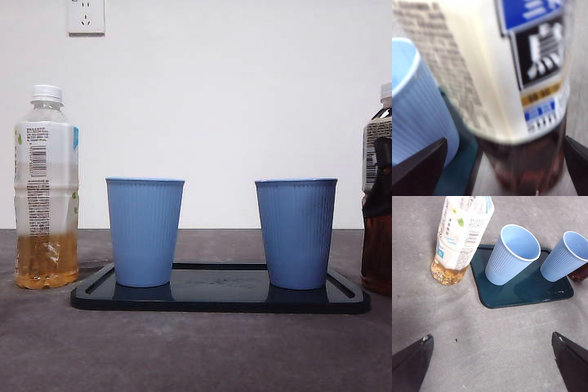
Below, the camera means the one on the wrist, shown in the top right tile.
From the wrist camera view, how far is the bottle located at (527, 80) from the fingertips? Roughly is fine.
About 6 cm.
